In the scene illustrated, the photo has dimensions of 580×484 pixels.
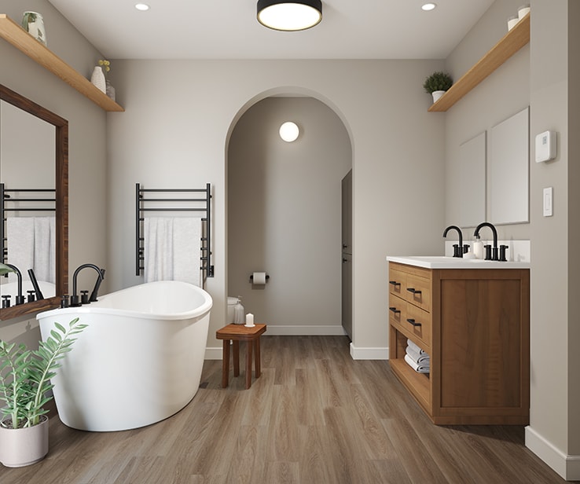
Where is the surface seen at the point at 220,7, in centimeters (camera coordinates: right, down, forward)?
(-48, -161, 338)

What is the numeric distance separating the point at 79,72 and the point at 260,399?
9.12ft

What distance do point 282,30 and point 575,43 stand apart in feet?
6.40

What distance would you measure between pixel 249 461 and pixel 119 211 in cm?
277

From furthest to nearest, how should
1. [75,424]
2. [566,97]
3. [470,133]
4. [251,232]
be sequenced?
[251,232]
[470,133]
[75,424]
[566,97]

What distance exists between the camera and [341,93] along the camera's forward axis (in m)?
4.40

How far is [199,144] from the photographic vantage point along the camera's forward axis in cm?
436

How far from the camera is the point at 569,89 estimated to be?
2.11 m

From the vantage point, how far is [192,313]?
9.73 ft

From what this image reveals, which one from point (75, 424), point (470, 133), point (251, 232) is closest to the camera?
point (75, 424)

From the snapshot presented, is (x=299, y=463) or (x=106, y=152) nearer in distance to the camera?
(x=299, y=463)

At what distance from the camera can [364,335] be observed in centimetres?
439

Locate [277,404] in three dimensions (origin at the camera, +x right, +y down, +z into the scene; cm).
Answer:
(-8, 104, 316)

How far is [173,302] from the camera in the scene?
4.09 meters

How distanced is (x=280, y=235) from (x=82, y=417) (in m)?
3.25

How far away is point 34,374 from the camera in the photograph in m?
2.46

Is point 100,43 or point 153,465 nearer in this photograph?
point 153,465

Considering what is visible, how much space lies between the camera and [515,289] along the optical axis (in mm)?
2715

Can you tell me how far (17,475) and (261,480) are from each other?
1076 millimetres

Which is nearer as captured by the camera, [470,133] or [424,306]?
[424,306]

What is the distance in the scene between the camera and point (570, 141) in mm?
2115

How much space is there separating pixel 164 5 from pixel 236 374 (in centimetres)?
270

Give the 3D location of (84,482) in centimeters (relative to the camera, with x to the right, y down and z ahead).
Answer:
(-88, 103, 212)
